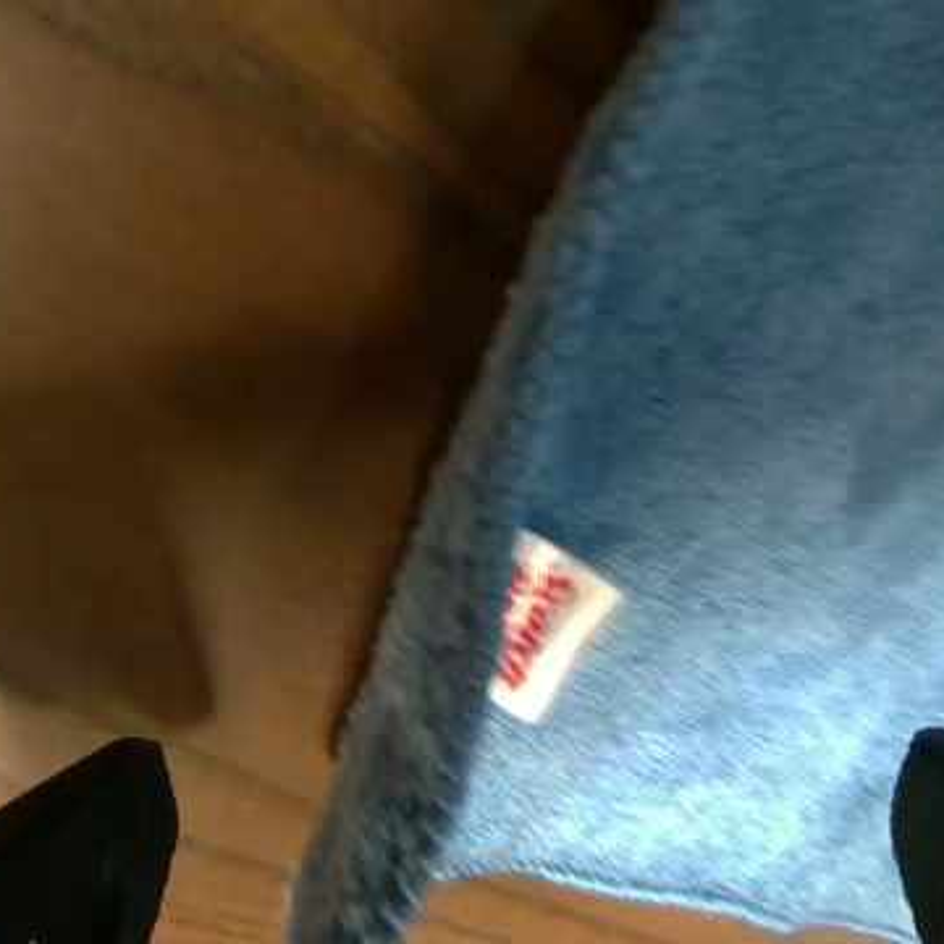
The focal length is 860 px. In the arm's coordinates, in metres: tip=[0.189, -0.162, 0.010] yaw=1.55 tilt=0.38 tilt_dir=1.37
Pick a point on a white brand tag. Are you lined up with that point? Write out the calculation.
White brand tag: at (559, 599)
Spot straight below the gripper: (454, 660)
Gap right in the picture ≈ 0.013 m
Gap up in the picture ≈ 0.009 m
Picture right, in the arm's axes = (cos(yaw), sin(yaw)) = (cos(1.55), sin(1.55)) = (0.021, 1.000)
Picture up, in the arm's axes = (-sin(yaw), cos(yaw)) = (-1.000, 0.021)
Move = gap right × picture right + gap up × picture up = 0.013 × (0.021, 1.000) + 0.009 × (-1.000, 0.021) = (-0.009, 0.013) m
New position = tip + move = (0.189, -0.162) + (-0.009, 0.013) = (0.180, -0.149) m
Distance to move = √((-0.009)² + 0.013²) = 0.016 m
Lined up (within 0.02 m)? 0.016 < 0.02, so yes
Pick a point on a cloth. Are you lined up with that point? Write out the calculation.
Cloth: at (905, 402)
Spot straight below the gripper: (454, 660)
Gap right in the picture ≈ 0.063 m
Gap up in the picture ≈ 0.028 m
Picture right, in the arm's axes = (cos(yaw), sin(yaw)) = (cos(1.55), sin(1.55)) = (0.021, 1.000)
Picture up, in the arm's axes = (-sin(yaw), cos(yaw)) = (-1.000, 0.021)
Move = gap right × picture right + gap up × picture up = 0.063 × (0.021, 1.000) + 0.028 × (-1.000, 0.021) = (-0.027, 0.064) m
New position = tip + move = (0.189, -0.162) + (-0.027, 0.064) = (0.162, -0.098) m
Distance to move = √((-0.027)² + 0.064²) = 0.069 m
Lined up (within 0.02 m)? 0.069 ≥ 0.02, so no
